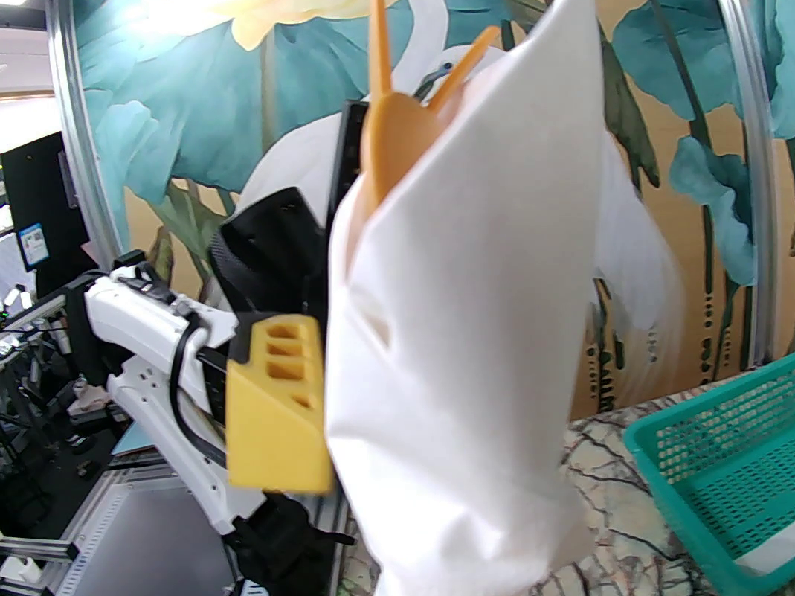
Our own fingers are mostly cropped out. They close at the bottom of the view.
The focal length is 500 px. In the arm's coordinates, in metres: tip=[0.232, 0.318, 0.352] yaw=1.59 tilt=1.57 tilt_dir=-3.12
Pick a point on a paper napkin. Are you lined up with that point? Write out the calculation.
Paper napkin: at (461, 331)
Spot straight below the gripper: (440, 593)
Gap right in the image ≈ 0.013 m
Gap up in the image ≈ -0.003 m
Image right, in the arm's axes = (cos(yaw), sin(yaw)) = (cos(1.59), sin(1.59)) = (-0.019, 1.000)
Image up, in the arm's axes = (-sin(yaw), cos(yaw)) = (-1.000, -0.019)
Move = gap right × image right + gap up × image up = 0.013 × (-0.019, 1.000) + (-0.003) × (-1.000, -0.019) = (0.003, 0.013) m
New position = tip + move = (0.232, 0.318) + (0.003, 0.013) = (0.235, 0.331) m
Distance to move = √(0.003² + 0.013²) = 0.013 m
Lined up (within 0.02 m)? 0.013 < 0.02, so yes
